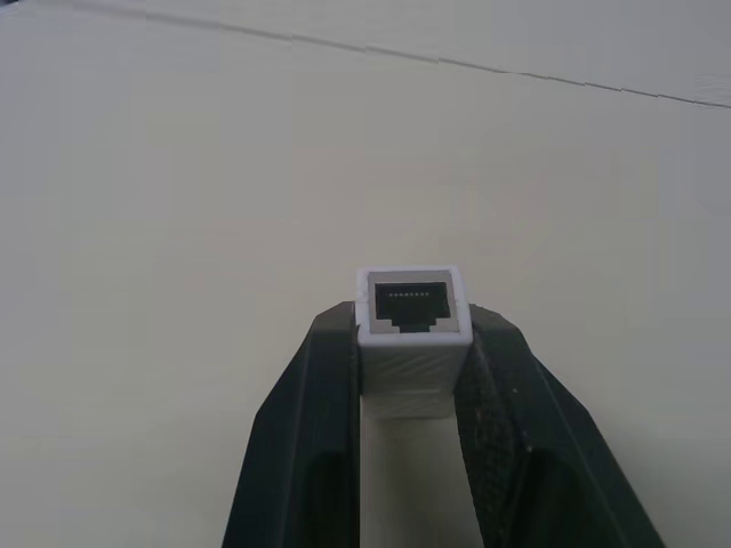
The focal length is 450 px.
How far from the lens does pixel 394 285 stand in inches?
3.27

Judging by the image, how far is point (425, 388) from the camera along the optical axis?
90mm

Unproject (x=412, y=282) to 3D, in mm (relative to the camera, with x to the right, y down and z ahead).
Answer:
(9, 1, 84)

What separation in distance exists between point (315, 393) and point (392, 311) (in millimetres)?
23

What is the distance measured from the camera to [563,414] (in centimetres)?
6.2

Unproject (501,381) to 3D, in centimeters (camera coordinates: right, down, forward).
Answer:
(2.0, 1.6, 6.6)

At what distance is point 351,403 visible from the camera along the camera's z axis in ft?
0.21

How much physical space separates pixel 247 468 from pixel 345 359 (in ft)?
0.07

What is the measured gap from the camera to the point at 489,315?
0.269ft

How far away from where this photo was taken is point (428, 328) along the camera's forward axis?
0.259 feet

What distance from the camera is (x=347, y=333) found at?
7.6cm

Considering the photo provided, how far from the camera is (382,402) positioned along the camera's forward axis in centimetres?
9.3

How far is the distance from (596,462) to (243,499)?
4.5 cm

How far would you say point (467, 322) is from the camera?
0.260 feet

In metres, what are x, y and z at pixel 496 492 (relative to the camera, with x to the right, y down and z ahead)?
(0.019, 0.032, 0.065)

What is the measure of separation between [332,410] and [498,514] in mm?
28
